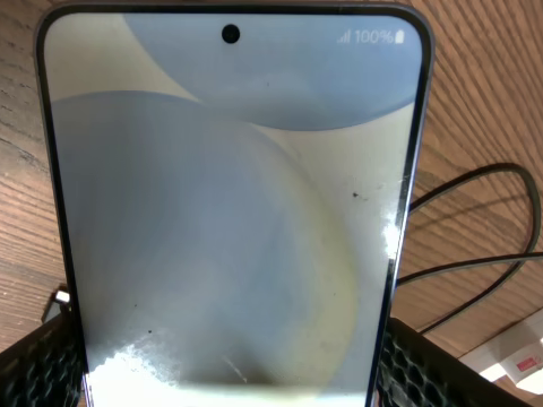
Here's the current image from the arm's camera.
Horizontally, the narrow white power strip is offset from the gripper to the right.
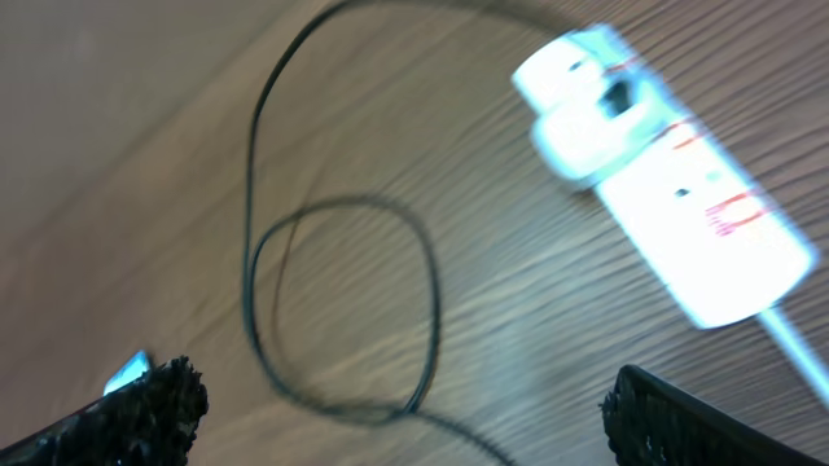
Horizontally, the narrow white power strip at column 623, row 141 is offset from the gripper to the right.
